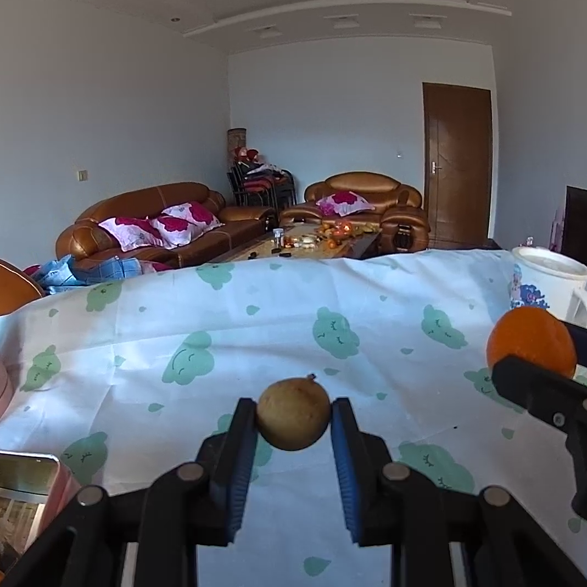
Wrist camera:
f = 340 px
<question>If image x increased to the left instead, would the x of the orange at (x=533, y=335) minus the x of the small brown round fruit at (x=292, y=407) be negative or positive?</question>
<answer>Negative.</answer>
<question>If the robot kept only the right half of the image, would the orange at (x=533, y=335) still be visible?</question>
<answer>Yes.</answer>
